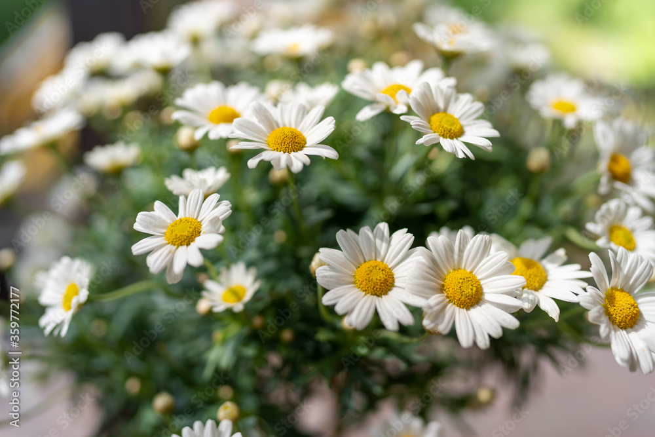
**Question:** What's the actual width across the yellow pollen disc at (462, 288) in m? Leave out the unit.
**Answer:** 0.014

